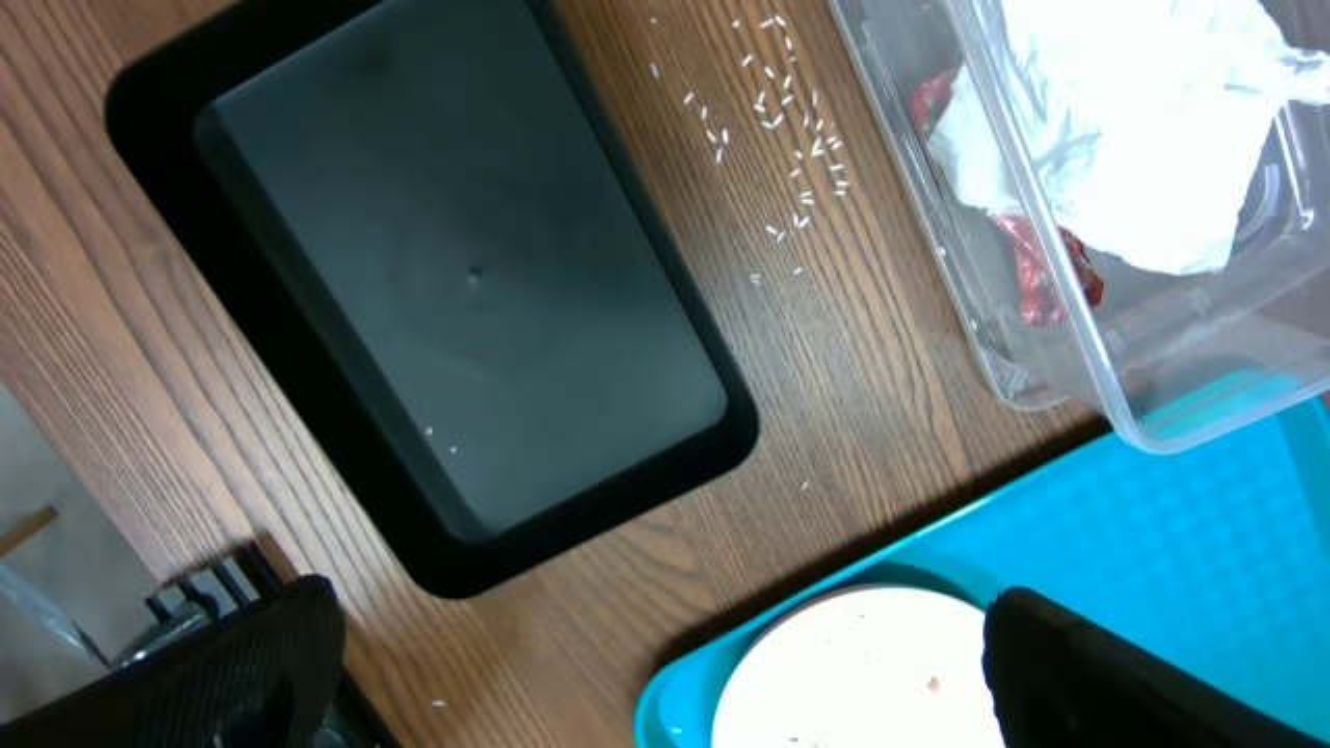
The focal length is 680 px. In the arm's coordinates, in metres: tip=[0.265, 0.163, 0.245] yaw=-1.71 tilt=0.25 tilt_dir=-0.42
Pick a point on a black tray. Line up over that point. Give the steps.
Black tray: at (495, 356)
Where the gripper would land: (633, 333)
Gap right in the picture ≈ -0.069 m
Gap up in the picture ≈ -0.012 m
Picture right, in the arm's axes = (cos(yaw), sin(yaw)) = (cos(-1.71), sin(-1.71)) = (-0.139, -0.990)
Picture up, in the arm's axes = (-sin(yaw), cos(yaw)) = (0.990, -0.139)
Move = gap right × picture right + gap up × picture up = -0.069 × (-0.139, -0.990) + (-0.012) × (0.990, -0.139) = (-0.002, 0.070) m
Goal = tip + move = (0.265, 0.163) + (-0.002, 0.070) = (0.263, 0.233) m
Length of the move = √((-0.002)² + 0.070²) = 0.070 m
Lined up already (within 0.02 m)? 0.070 ≥ 0.02, so no
